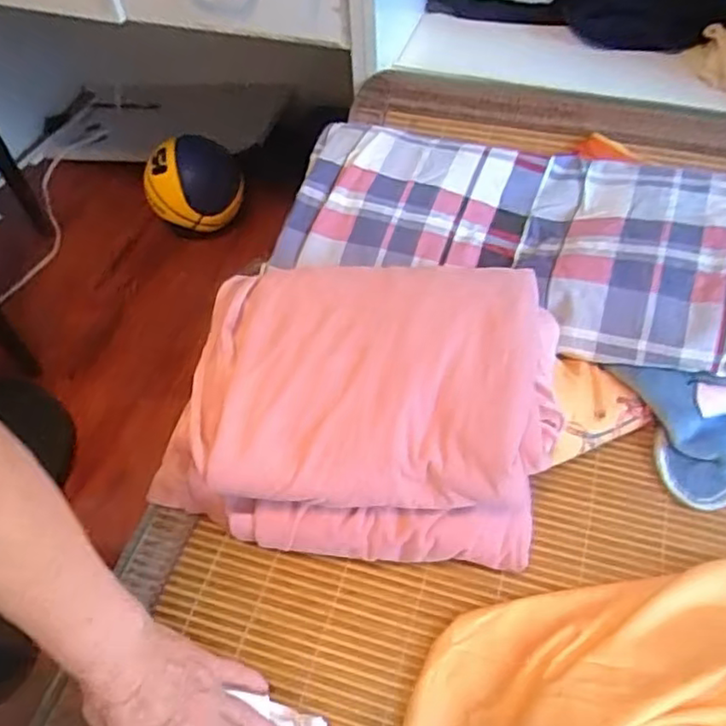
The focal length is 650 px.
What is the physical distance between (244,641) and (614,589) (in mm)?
324

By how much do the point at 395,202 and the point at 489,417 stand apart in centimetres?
34.1

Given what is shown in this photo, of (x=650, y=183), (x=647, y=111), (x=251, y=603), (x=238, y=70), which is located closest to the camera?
(x=251, y=603)

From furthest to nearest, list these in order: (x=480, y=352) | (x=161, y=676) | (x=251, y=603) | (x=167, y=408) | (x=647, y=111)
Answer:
(x=167, y=408) > (x=647, y=111) > (x=251, y=603) > (x=480, y=352) > (x=161, y=676)

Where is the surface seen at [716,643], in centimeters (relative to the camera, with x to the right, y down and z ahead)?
(26.8, 21.3, 48.4)

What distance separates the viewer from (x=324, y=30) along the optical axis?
2.836 feet

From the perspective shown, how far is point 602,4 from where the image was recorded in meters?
0.970

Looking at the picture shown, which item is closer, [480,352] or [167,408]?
[480,352]

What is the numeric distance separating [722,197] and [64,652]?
74.0 cm

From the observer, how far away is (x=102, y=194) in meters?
1.653

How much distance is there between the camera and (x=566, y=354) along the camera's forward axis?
66.0 cm

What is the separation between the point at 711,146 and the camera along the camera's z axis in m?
0.808

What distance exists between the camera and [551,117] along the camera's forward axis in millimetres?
851

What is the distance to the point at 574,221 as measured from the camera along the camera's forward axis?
2.333 feet

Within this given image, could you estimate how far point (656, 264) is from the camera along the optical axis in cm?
64.2

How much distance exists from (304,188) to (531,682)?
56.0 cm

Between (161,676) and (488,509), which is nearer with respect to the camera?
(161,676)

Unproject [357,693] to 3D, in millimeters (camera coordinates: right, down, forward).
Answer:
(-5, 273, 532)

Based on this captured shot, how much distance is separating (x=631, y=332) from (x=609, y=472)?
0.138 meters

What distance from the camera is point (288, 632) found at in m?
0.563

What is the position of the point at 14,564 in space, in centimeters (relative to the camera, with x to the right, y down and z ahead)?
(-19.1, 11.0, 35.8)

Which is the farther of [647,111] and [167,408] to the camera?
[167,408]

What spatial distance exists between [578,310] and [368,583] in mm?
335
